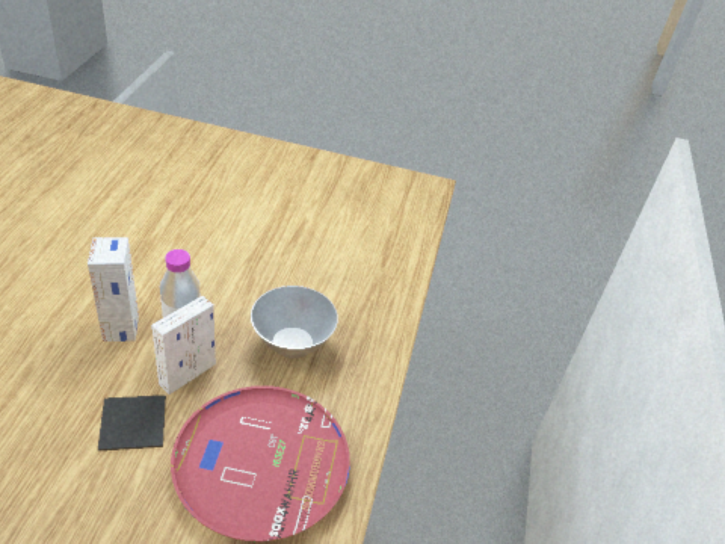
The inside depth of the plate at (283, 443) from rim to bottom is 12 millimetres.
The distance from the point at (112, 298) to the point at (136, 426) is 171 millimetres.
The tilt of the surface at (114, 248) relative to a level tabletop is 0°.
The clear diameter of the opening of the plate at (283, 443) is 206 millimetres.
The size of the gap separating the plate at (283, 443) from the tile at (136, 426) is 19 millimetres.
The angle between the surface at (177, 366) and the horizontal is 90°.
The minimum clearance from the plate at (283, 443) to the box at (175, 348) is 52 millimetres.
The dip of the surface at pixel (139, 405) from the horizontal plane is 0°.
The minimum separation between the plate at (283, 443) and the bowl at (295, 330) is 45 millimetres.
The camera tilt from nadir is 48°.
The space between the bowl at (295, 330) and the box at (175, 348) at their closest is 52 millimetres.
